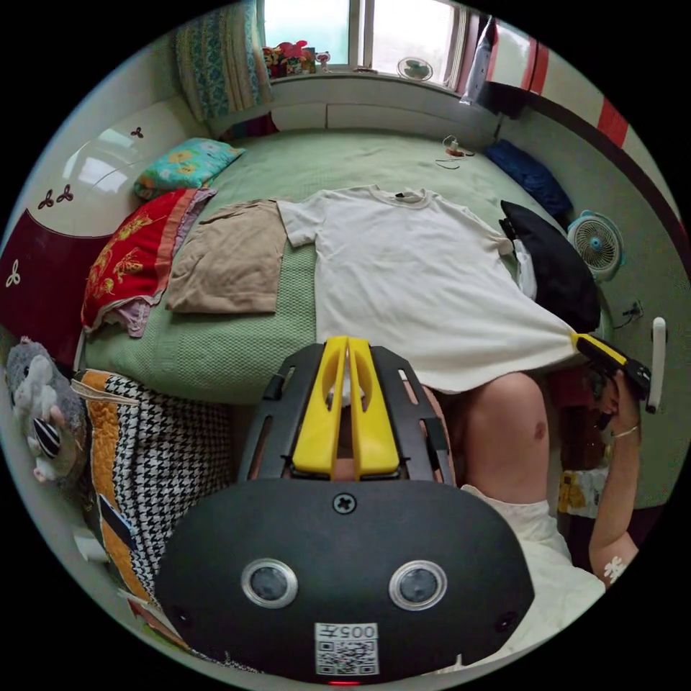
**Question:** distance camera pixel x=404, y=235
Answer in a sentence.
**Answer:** Seen from the camera, pixel x=404, y=235 lies at a depth of 48.6cm.

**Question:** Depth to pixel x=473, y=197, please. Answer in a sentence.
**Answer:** As far as I can tell, pixel x=473, y=197 is 60.2cm from the camera.

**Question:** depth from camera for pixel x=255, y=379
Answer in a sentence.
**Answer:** Measured from the camera, pixel x=255, y=379 is 38.9cm away.

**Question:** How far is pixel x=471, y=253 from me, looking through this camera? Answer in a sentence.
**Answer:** The distance between the lens and pixel x=471, y=253 is 46.8cm.

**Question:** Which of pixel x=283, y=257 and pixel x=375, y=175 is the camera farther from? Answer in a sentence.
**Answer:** As for pixel x=283, y=257 and pixel x=375, y=175, the farther away is pixel x=375, y=175.

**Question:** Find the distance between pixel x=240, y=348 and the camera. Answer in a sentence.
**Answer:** The camera is separated from pixel x=240, y=348 by 38.8cm.

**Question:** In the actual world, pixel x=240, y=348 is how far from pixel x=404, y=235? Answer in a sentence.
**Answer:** The vector from pixel x=240, y=348 to pixel x=404, y=235 has a length of 49.7cm.

